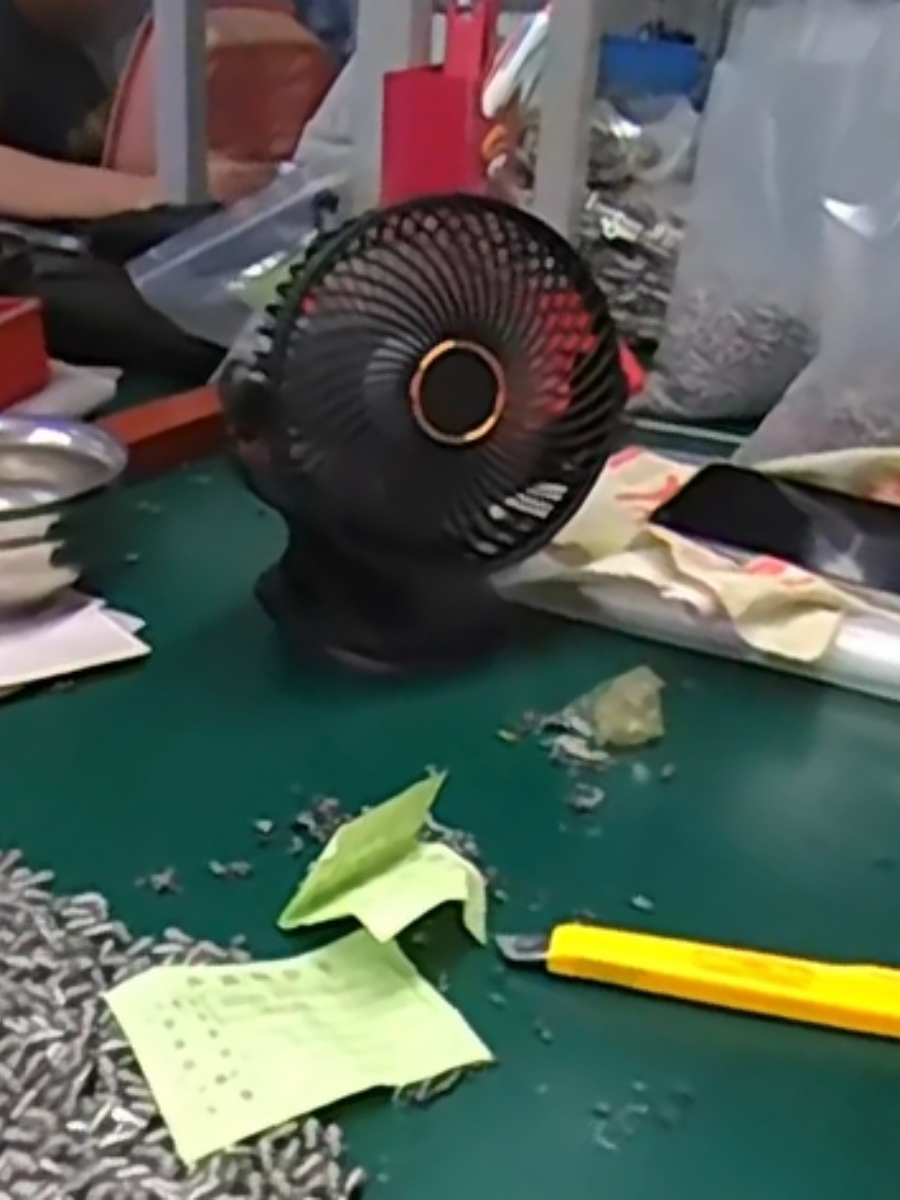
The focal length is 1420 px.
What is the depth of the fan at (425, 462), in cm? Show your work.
Edges: (422, 195), (422, 667)
Actual size ≈ 19.7 cm
Size in pixels = 667 − 195 = 472 px
Depth = focal length × actual size ÷ size in pixels = 1420 × 19.7 ÷ 472 = 59.3 cm
